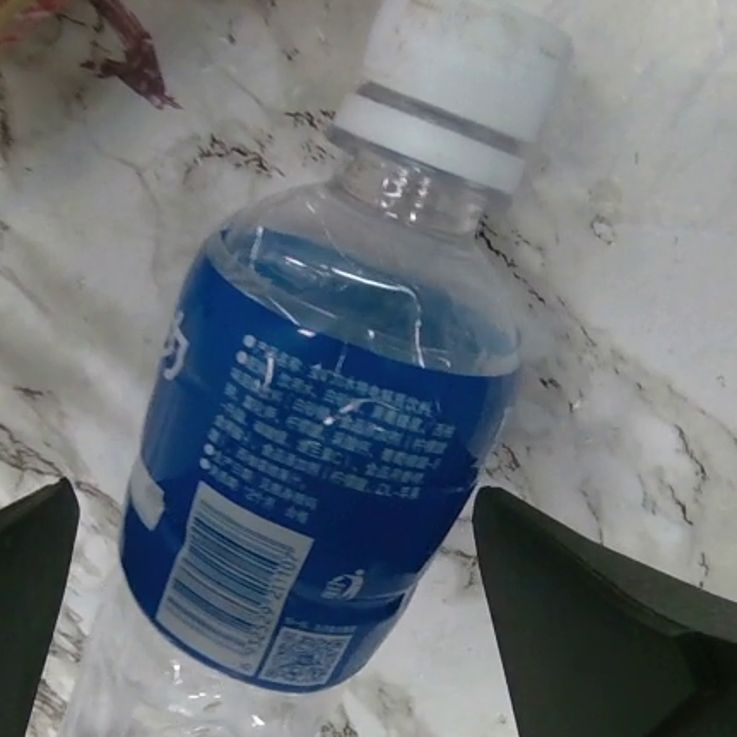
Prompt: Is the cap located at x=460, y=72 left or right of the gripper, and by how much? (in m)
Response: 0.033 m right

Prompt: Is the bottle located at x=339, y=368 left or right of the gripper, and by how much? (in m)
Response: 0.012 m right

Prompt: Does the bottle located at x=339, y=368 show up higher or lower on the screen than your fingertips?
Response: higher

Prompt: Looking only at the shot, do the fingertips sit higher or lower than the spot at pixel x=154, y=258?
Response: lower

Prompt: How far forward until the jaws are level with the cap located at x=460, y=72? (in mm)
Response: ~36 mm

